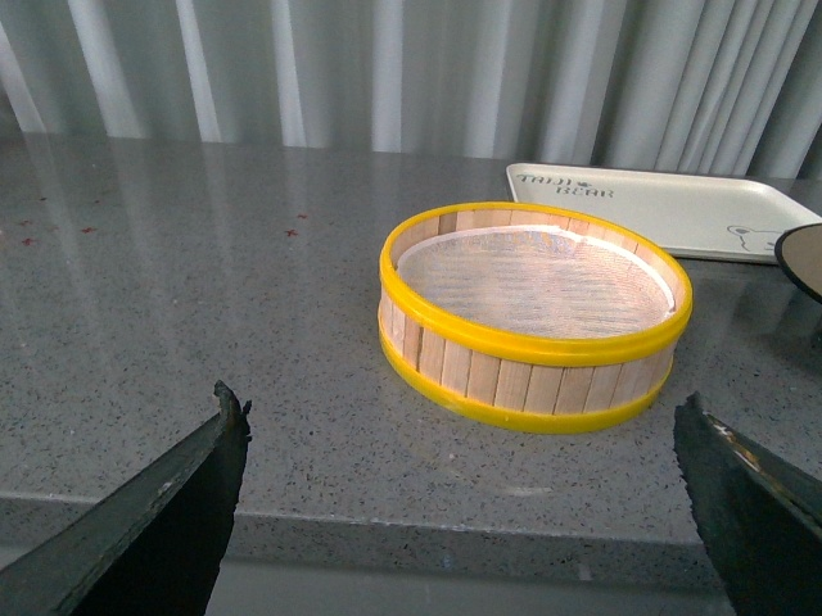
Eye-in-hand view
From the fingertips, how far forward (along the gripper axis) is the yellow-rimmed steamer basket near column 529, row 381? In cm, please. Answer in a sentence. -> Moving straight along its axis, the tool tip reaches the level of the yellow-rimmed steamer basket after 16.1 cm.
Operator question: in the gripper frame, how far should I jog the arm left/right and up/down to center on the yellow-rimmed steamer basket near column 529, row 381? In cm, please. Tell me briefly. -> Move the gripper 6.1 cm right and 11.3 cm down.
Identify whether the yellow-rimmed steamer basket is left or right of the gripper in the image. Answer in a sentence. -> Compared with the jaws, the yellow-rimmed steamer basket is off to the right.
